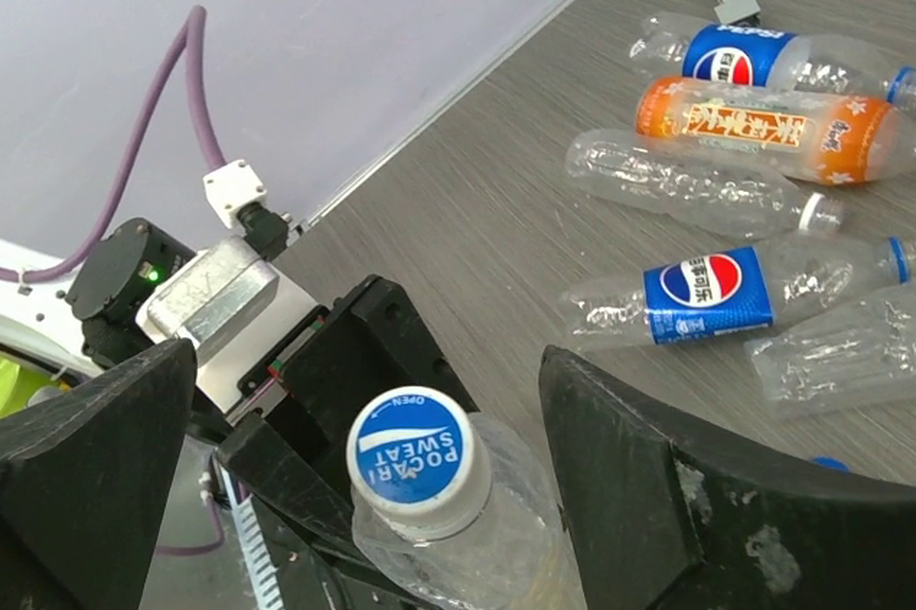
Prompt: To end up at the slim bottle near column 833, row 139, does the blue-and-white bottle cap near column 416, row 452 have to move farther from the camera or closer to it?
Response: farther

Prompt: Sideways direction to move the gripper toward the blue-and-white bottle cap near column 416, row 452?
Response: right

Prompt: In the camera view, which horizontal direction from the slim bottle near column 833, row 139 is the gripper in?
Response: left

Prompt: Which way, up or down in the image, would the slim bottle near column 833, row 139 have to slide to end up at the blue-and-white bottle cap near column 416, row 452?
Response: down

